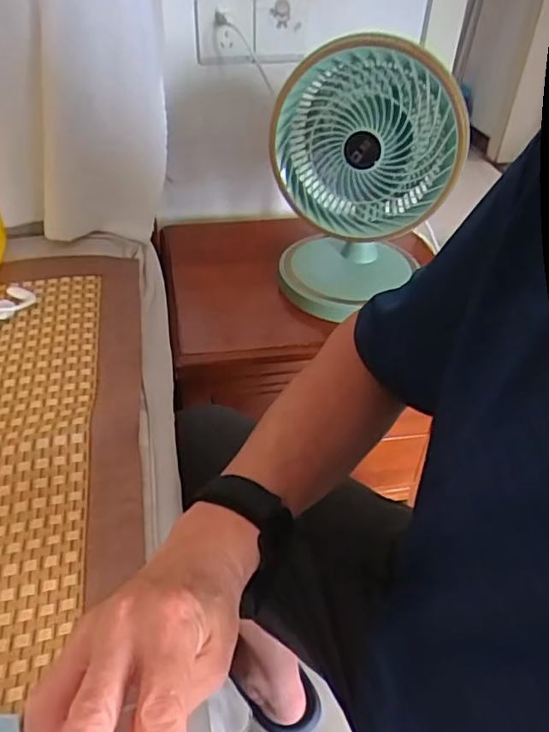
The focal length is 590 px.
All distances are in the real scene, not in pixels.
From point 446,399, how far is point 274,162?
0.442 metres

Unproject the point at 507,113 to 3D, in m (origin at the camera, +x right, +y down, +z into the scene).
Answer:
(0.971, -1.053, 2.454)

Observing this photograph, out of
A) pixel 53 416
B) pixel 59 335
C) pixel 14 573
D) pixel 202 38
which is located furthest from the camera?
pixel 202 38

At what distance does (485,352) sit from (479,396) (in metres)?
0.024

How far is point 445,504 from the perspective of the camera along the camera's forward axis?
34.2 cm

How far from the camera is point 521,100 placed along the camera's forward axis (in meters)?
2.455

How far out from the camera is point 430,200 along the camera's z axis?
2.280 ft

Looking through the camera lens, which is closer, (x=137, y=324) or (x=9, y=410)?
(x=9, y=410)

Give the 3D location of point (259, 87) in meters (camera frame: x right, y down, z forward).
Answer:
(-0.023, -0.435, 0.921)

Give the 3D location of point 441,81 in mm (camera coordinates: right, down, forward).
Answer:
(176, -300, 622)

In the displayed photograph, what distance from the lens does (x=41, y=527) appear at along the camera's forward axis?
1.540 feet

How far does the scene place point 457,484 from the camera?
0.334 metres

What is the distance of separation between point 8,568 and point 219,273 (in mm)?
583

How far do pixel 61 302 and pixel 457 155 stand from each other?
476 millimetres

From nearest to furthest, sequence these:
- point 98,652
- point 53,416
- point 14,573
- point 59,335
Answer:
point 98,652, point 14,573, point 53,416, point 59,335

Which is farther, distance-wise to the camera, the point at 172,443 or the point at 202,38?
the point at 202,38

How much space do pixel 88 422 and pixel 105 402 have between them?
32 mm

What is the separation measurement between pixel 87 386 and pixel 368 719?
0.378m

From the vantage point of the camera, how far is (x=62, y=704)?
286mm

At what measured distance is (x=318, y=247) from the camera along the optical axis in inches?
35.58

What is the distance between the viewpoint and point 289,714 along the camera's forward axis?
855mm

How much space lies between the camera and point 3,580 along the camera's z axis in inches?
17.13

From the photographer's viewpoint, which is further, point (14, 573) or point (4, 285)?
point (4, 285)
